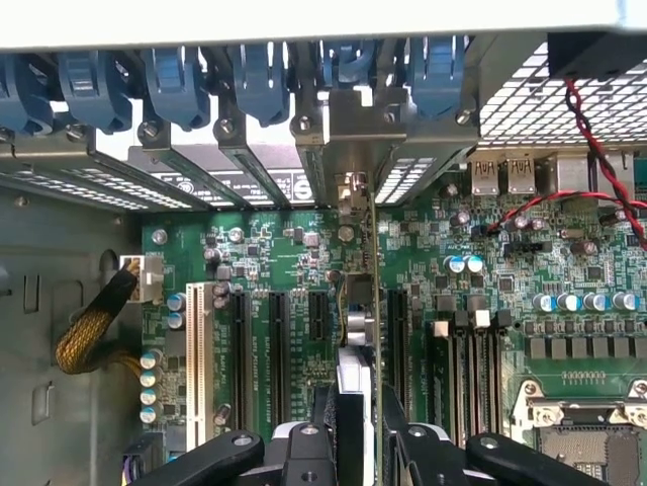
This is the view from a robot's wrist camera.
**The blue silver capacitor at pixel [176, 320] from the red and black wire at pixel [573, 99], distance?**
Just about 19.1 cm.

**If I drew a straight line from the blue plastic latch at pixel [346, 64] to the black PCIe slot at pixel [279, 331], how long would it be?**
It comes to 14.7 cm.

